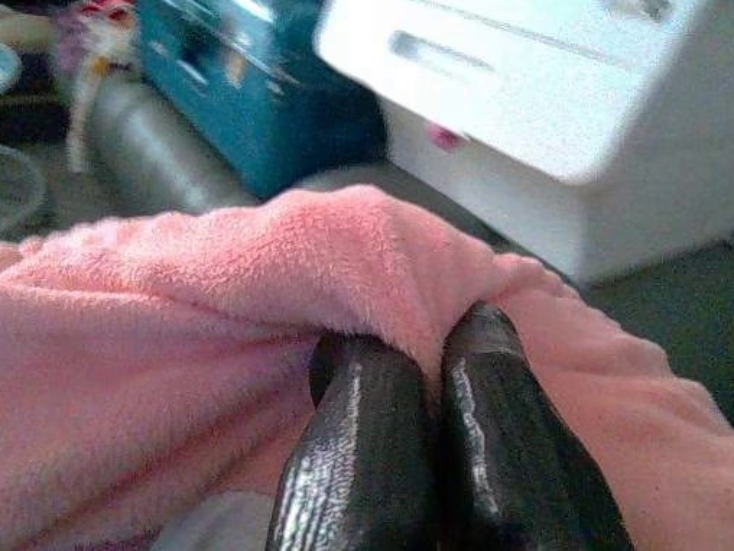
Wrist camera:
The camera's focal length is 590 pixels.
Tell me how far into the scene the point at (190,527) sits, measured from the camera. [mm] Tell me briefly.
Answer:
In this image, the depth of the point at (190,527) is roughly 90 mm.
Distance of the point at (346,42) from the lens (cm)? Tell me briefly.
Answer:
Along the camera's viewing axis, the point at (346,42) is 58 cm out.
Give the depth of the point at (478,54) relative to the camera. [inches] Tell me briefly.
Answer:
The camera sees the point at (478,54) at a depth of 18 in.
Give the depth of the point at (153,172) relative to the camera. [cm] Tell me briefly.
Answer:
The distance from the camera to the point at (153,172) is 96 cm.
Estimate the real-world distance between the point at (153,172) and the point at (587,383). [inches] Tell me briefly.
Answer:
The 3D distance between the point at (153,172) and the point at (587,383) comes to 37 in.
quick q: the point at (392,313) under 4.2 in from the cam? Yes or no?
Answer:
Yes
